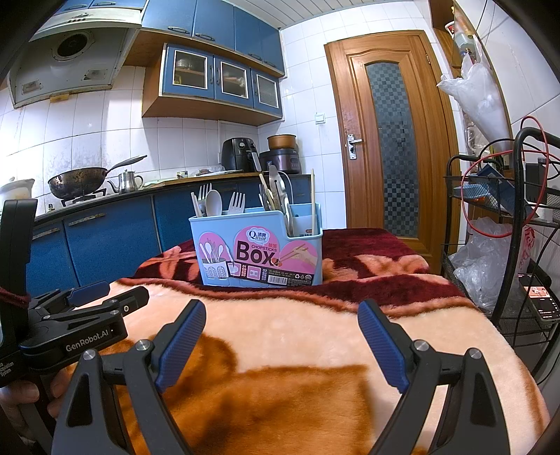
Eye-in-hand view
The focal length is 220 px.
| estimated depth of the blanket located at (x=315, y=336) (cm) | 18.4 |
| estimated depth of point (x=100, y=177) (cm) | 66.7 |
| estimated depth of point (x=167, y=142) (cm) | 117.1 |
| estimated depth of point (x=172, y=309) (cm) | 24.3 |
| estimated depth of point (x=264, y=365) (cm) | 15.4 |
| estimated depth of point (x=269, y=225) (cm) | 27.3 |
